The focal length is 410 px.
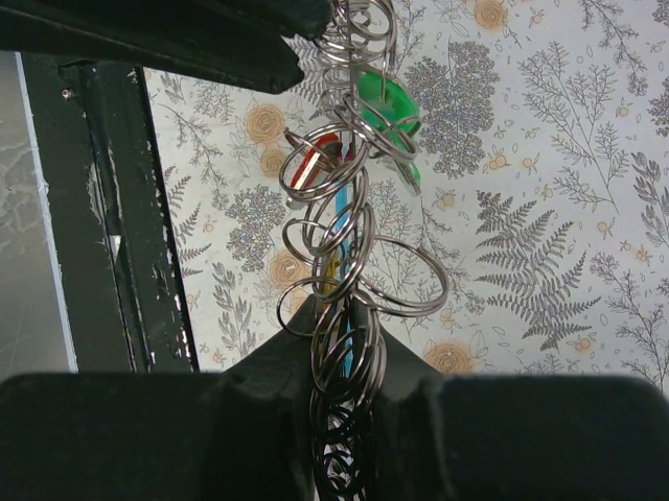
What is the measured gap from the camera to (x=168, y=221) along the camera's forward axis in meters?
0.411

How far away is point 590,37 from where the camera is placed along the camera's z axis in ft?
1.229

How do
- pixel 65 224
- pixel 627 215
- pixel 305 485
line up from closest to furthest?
pixel 305 485, pixel 627 215, pixel 65 224

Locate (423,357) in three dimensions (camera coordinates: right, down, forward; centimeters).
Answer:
(8.0, 9.5, 38.0)

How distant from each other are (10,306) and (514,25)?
22.77 inches

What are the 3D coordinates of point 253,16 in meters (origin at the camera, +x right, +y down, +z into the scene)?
(-0.020, -0.058, 0.098)

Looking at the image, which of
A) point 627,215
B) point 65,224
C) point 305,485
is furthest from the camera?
point 65,224

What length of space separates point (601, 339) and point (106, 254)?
481 mm

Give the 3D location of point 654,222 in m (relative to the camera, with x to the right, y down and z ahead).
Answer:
(0.284, -0.029, 0.363)

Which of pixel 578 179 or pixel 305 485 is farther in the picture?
pixel 578 179

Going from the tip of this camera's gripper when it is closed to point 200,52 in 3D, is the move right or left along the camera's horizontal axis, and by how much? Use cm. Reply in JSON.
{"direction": "left", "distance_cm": 3.3}

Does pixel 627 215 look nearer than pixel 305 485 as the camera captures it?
No

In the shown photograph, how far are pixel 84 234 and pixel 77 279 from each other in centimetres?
4.6

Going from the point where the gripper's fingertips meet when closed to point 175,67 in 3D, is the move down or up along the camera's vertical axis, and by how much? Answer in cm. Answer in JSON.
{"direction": "up", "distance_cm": 6.5}

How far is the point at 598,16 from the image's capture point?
1.229 ft

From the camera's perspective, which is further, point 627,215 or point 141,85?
point 141,85

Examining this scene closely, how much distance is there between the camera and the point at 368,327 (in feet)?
0.356

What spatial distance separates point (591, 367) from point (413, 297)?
17.0 cm

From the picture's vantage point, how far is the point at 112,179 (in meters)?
0.419

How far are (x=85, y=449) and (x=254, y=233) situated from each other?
14.86 inches

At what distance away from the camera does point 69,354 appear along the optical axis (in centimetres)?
41.4

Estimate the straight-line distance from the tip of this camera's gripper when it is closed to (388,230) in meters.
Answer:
0.247

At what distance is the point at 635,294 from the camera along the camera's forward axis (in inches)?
14.26

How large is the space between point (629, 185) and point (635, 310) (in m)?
0.113

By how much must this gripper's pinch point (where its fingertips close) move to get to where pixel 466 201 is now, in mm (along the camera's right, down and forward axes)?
(120, -68, 232)

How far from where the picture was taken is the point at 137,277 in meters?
0.411

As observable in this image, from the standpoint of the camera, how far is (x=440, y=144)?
1.265 feet
